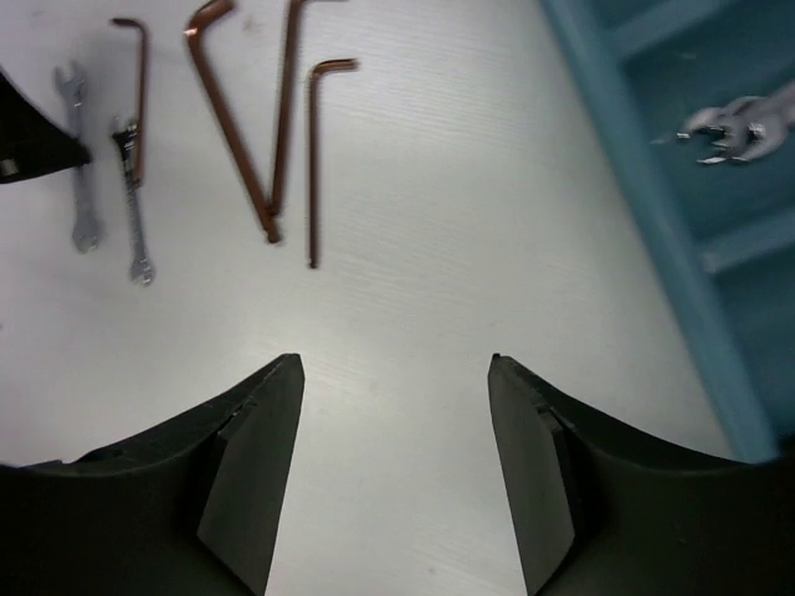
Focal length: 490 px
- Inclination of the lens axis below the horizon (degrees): 74
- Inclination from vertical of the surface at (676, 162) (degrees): 89
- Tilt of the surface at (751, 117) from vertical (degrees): 89
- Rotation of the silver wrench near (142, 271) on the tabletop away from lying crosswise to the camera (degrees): 85
